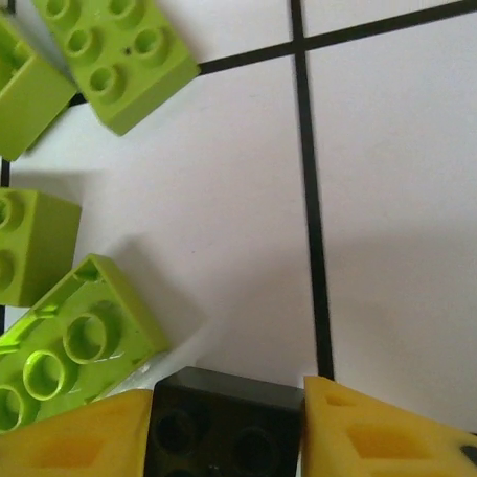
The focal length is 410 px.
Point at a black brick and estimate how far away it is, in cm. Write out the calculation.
Pixel: (224, 403)
Edges: (149, 432), (298, 449)
Size in pixels = √((298 − 149)² + (449 − 432)²) = 150 px
True size ≈ 2.9 cm
Depth = focal length × true size ÷ size in pixels = 410 × 2.9 ÷ 150 = 7.9 cm
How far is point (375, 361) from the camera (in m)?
0.094
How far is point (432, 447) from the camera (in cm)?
6.4
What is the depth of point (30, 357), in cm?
11.0
